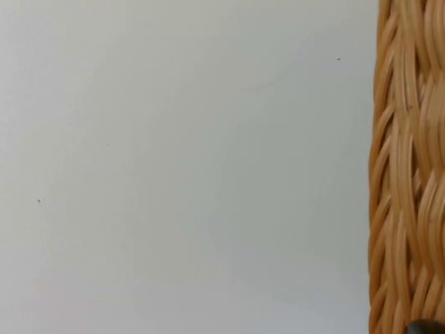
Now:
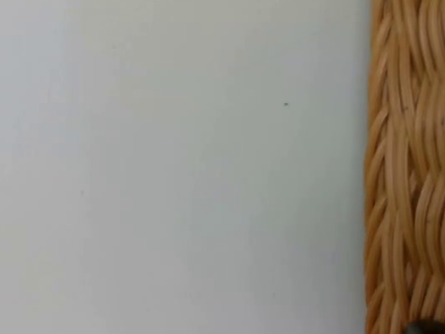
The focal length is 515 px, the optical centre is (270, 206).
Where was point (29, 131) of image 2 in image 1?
[189, 62]
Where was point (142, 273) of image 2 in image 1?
[245, 155]
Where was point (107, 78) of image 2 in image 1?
[233, 36]
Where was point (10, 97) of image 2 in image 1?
[181, 42]
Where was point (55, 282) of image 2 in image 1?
[196, 151]
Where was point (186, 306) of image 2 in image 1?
[271, 181]
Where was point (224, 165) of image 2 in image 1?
[300, 95]
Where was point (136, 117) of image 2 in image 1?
[248, 60]
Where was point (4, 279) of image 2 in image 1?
[170, 144]
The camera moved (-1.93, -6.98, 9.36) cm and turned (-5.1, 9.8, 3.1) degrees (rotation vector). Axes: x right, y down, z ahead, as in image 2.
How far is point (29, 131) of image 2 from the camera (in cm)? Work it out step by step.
In image 1: (189, 62)
Lens distortion: small
With the camera's turn undone = (189, 62) rotated by (5.1, -9.8, -3.1) degrees = (82, 11)
Shift in y = 11 - 131 = -120 px
Pixels from centre = 11 - 206 = -195 px
Depth = (focal length * move down - pixels from centre * move ahead) / shift = (515 * (-6.98) - (-195) * 9.36) / (-120) = (-3594.7 - (-1825.2)) / (-120) = -1769.5 / (-120) = 14.7 cm
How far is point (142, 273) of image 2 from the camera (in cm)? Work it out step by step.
In image 1: (245, 155)
Lens distortion: small
With the camera's turn undone = (245, 155) rotated by (5.1, -9.8, -3.1) degrees = (150, 110)
Shift in y = 110 - 273 = -163 px
Pixels from centre = 110 - 206 = -96 px
Depth = (focal length * move down - pixels from centre * move ahead) / shift = (515 * (-6.98) - (-96) * 9.36) / (-163) = (-3594.7 - (-898.56)) / (-163) = -2696.14 / (-163) = 16.5 cm
